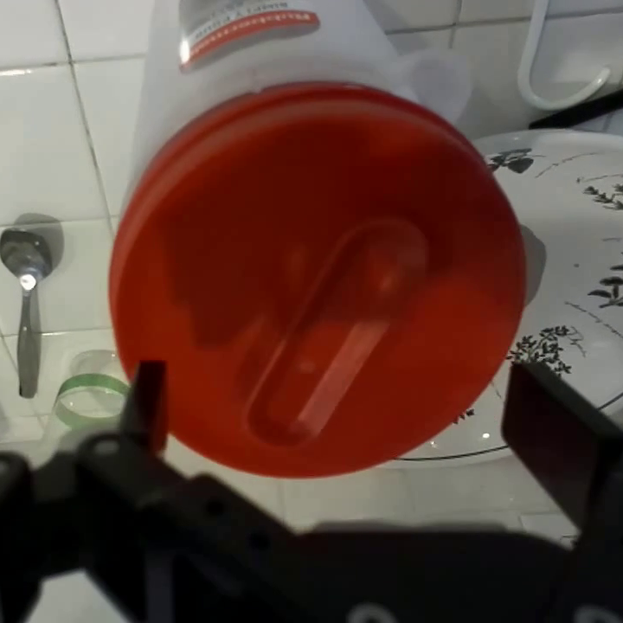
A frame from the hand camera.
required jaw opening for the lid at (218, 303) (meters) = 0.112
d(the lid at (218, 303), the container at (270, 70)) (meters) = 0.066
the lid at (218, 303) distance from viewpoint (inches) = 6.7
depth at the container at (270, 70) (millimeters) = 175
